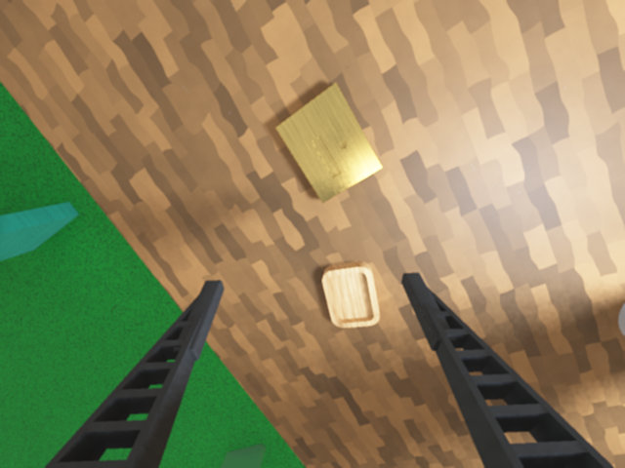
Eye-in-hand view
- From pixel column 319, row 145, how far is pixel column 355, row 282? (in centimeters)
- 15.5 cm
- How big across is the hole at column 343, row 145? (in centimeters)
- 0.7 cm
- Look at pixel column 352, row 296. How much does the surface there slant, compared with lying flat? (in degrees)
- 0 degrees
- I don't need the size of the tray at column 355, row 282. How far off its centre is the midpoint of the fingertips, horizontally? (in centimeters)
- 10.0 cm
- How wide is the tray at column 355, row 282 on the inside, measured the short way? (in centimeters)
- 4.4 cm
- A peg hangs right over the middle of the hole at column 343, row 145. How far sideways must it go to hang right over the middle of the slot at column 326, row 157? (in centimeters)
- 1.9 cm
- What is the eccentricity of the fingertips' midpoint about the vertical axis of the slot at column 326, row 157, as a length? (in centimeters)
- 6.0 cm
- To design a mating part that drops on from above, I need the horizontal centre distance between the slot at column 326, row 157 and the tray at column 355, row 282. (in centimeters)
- 15.9 cm
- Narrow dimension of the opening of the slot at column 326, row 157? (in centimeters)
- 1.0 cm
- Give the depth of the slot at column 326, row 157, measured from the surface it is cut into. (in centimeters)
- 0.3 cm
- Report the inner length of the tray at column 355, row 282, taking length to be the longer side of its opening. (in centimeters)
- 6.5 cm
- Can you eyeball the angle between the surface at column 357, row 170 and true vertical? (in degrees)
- 90 degrees
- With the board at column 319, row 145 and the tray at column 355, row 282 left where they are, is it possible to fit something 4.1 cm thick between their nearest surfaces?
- Yep
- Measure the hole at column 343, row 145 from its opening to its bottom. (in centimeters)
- 0.4 cm
